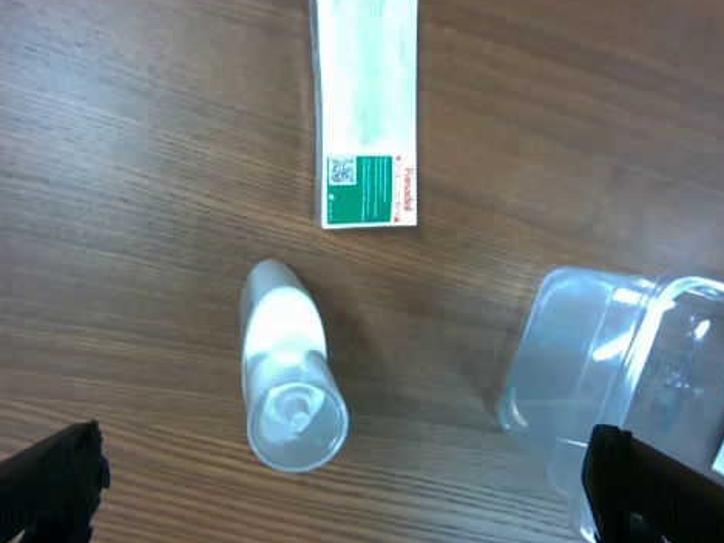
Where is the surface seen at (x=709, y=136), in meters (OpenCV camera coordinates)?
(0.223, -0.087, 0.324)

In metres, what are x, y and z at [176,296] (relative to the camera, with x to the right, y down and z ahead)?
(-0.100, 0.014, 0.266)

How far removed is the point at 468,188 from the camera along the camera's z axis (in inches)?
11.56

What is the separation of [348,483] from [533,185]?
0.21 m

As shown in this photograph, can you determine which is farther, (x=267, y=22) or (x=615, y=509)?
(x=267, y=22)

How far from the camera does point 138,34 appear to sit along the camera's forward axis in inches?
9.62

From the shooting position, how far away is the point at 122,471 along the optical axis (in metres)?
0.27

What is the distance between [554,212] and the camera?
0.31 meters

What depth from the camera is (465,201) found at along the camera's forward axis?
0.966 ft

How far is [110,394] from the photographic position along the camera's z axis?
266mm

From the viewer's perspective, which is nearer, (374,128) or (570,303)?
(374,128)

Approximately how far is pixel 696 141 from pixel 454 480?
0.27m

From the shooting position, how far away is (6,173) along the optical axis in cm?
24.0

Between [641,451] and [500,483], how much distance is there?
0.28 meters

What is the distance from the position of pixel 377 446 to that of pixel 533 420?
0.10 meters

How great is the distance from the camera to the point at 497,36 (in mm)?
285

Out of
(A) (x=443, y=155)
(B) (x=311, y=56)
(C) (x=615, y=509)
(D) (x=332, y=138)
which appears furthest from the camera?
(A) (x=443, y=155)

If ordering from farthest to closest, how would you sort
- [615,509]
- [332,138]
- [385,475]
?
[385,475] → [332,138] → [615,509]

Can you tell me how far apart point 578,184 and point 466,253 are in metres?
0.08

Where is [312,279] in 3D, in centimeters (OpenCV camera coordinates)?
(-2.8, 0.5, 28.1)

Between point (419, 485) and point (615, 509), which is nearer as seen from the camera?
point (615, 509)

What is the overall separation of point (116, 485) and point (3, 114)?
203mm

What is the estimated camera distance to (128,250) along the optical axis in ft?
0.85
